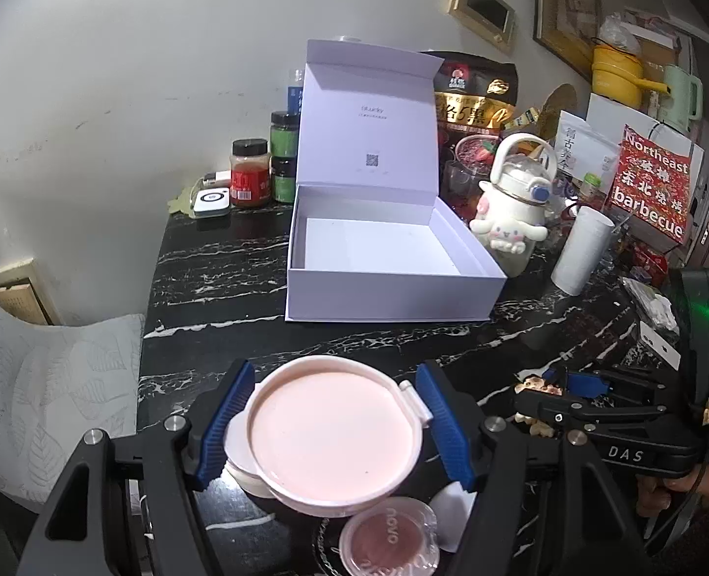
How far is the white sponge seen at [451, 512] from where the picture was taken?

Approximately 13.0 centimetres.

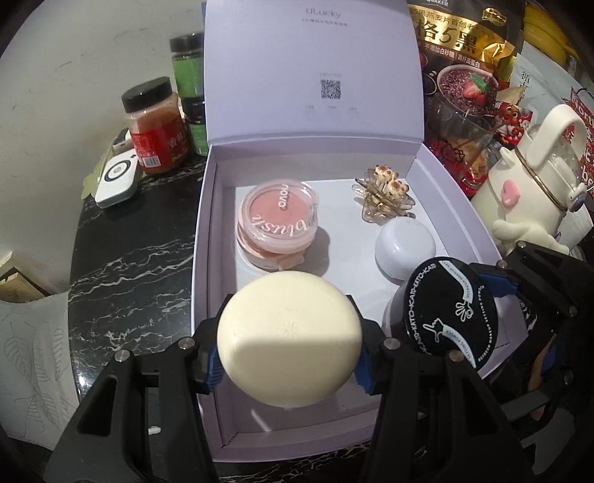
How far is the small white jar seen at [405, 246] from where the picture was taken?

Approximately 15.1 centimetres.

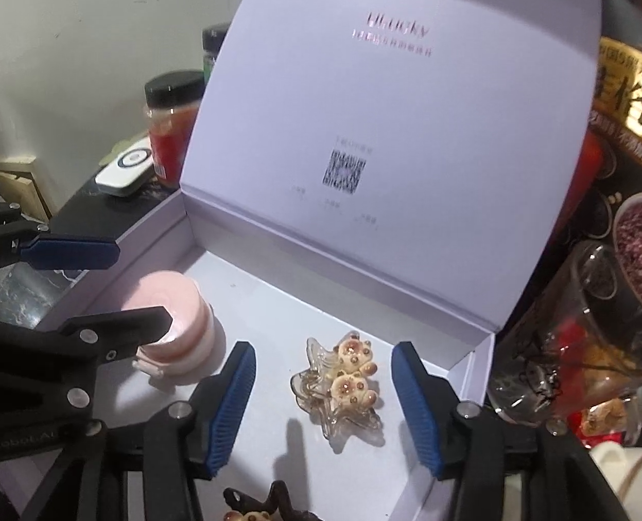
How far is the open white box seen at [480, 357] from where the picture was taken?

Approximately 15.0 centimetres.

